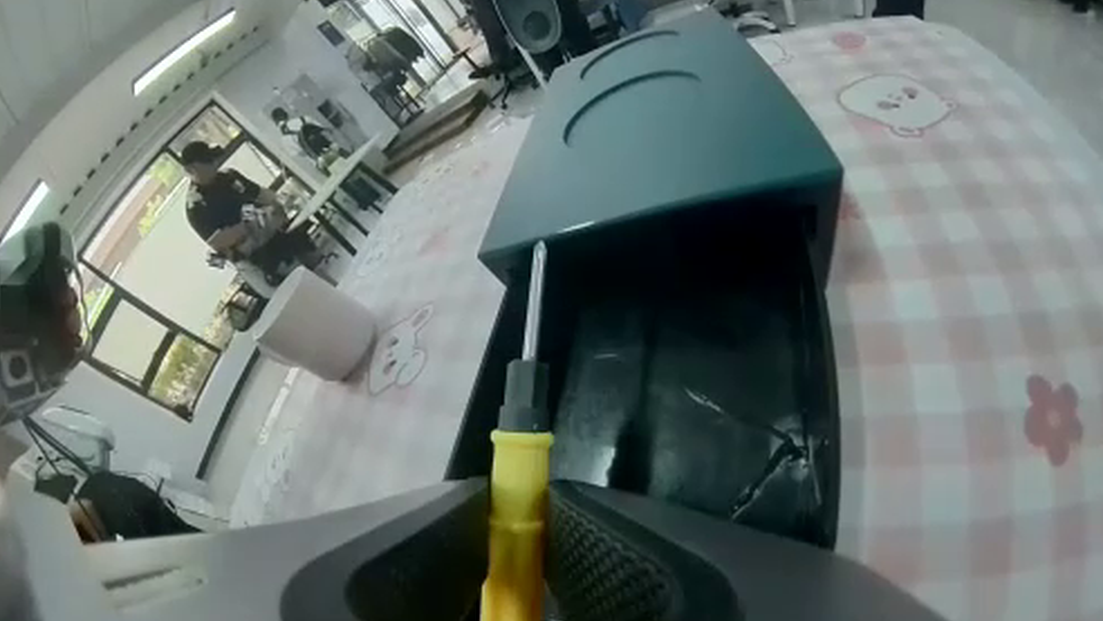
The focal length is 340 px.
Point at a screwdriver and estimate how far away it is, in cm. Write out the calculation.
Pixel: (518, 489)
Edge pixels: (491, 470), (547, 473)
Span in the image = √((547 - 491)² + (473 - 470)²) = 56 px
Physical span ≈ 1.7 cm
Distance = focal length × physical span / span in the image = 340 × 1.7 / 56 = 10.3 cm
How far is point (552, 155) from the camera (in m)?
0.176
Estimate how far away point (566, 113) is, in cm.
19.9
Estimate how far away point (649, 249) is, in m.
0.133
